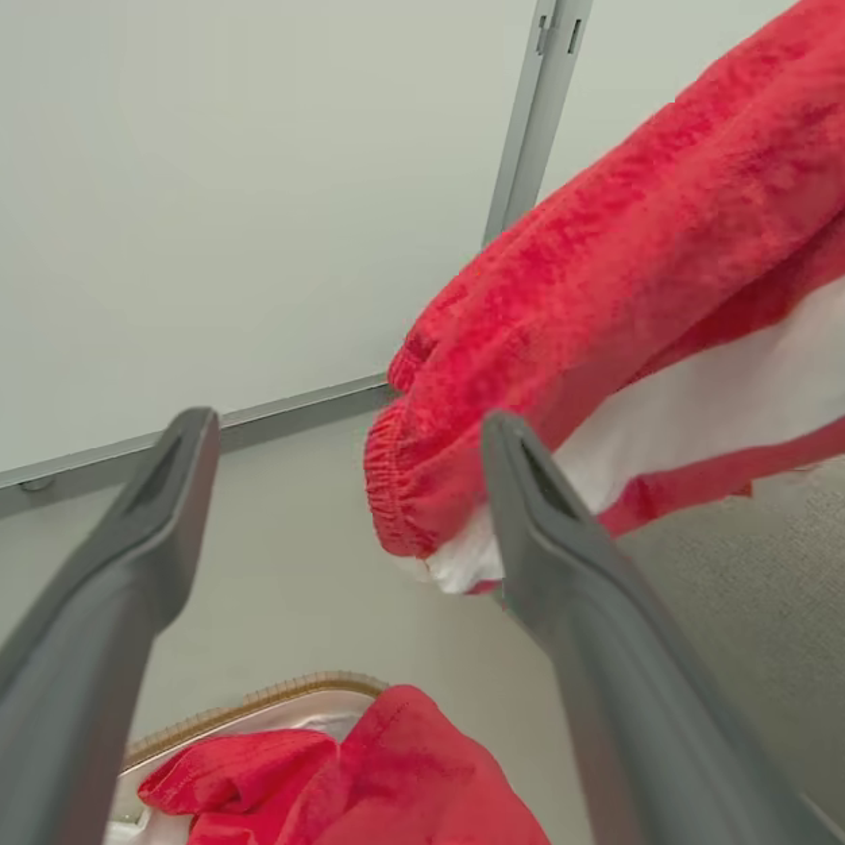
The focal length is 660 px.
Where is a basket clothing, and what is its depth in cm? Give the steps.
Location: (357, 821)
Edges: (139, 793), (514, 793)
Apparent size = 514 - 139 = 375 px
True size ≈ 22.2 cm
Depth = focal length × true size / apparent size = 660 × 22.2 / 375 = 39.1 cm
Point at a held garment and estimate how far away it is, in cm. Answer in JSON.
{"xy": [721, 227], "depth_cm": 14.7}
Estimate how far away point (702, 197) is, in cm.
14.8
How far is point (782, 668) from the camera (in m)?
0.424
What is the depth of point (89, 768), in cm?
6.3
